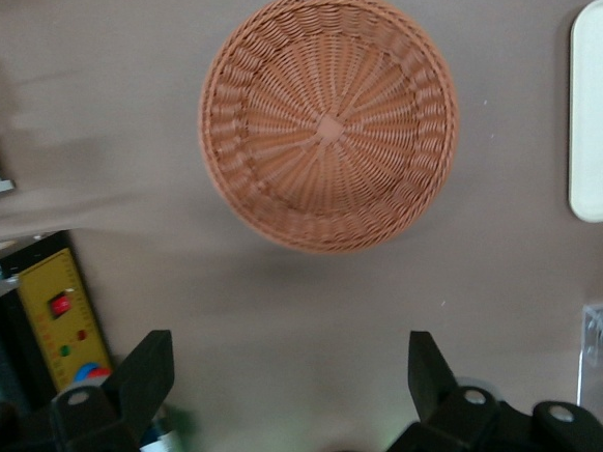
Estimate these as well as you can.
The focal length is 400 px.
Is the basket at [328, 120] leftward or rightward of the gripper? The basket at [328, 120]? right.
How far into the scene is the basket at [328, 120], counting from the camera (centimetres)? 49.1 centimetres or so.
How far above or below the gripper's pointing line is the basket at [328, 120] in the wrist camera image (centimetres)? Moving 10.3 centimetres up aligns it.
